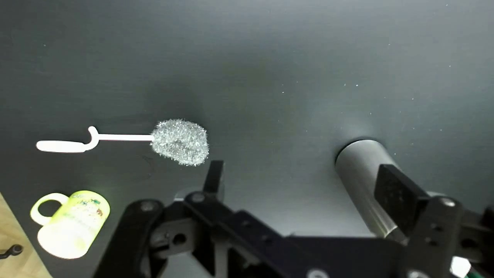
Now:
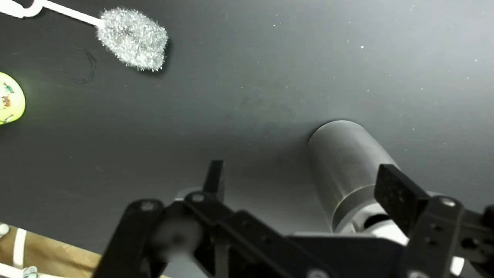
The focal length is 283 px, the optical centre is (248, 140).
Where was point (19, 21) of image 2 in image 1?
[82, 154]
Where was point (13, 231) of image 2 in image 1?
hidden
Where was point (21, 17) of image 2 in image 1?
[83, 151]
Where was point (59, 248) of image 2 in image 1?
hidden
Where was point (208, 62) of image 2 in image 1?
[240, 133]
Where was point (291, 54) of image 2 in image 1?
[303, 108]
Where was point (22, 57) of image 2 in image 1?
[95, 175]
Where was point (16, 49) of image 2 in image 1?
[87, 172]
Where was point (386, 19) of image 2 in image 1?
[370, 60]
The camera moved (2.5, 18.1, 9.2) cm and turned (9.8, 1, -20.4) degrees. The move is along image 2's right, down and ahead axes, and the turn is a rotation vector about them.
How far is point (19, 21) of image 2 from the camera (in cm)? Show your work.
In image 1: (82, 154)
Lens distortion: small
Without the rotation = (82, 154) rotated by (-9.8, -1, 20.4) degrees = (72, 141)
Shift in y = 141 − 21 = 120 px
Pixels from centre = 141 − 140 = 1 px
Depth = (focal length × move down − pixels from centre × move ahead) / shift = (283 × 18.1 − 1 × 9.2) / 120 = (5122.3 − 9.2) / 120 = 5113.1 / 120 = 42.6 cm
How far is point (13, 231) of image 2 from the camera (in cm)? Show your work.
In image 1: hidden, so can't triangulate
Depth by eye ≈ 158.8 cm
